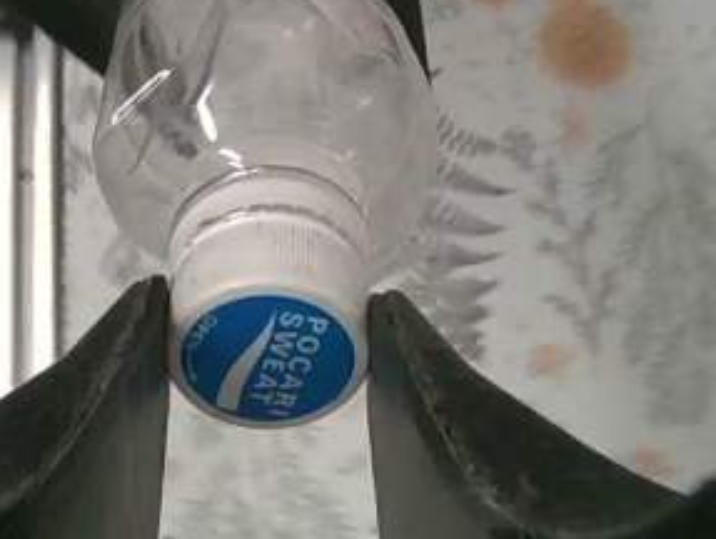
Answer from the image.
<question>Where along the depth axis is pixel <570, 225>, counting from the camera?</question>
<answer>18.5 inches</answer>
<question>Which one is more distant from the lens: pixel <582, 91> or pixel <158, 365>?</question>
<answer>pixel <582, 91></answer>
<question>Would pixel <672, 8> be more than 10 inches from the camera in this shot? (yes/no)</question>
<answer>yes</answer>
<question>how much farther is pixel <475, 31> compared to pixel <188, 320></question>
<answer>13.1 inches</answer>
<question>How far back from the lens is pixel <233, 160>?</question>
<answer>6.4 inches</answer>
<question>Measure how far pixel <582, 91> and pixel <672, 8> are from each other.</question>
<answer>2.6 inches</answer>
